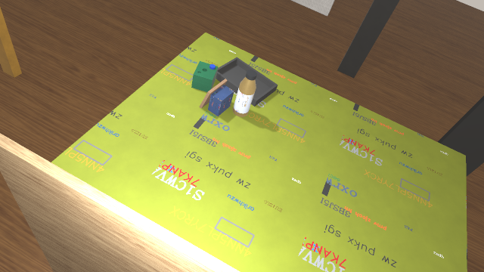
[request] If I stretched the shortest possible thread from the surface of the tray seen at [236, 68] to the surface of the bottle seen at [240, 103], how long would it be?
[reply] 0.028 metres
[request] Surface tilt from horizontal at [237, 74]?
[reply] 0°
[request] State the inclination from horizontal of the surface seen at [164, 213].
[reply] 0°
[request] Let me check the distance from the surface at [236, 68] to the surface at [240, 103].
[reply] 0.231 metres
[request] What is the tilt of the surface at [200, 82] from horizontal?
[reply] 90°
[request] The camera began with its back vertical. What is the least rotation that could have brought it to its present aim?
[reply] 47°
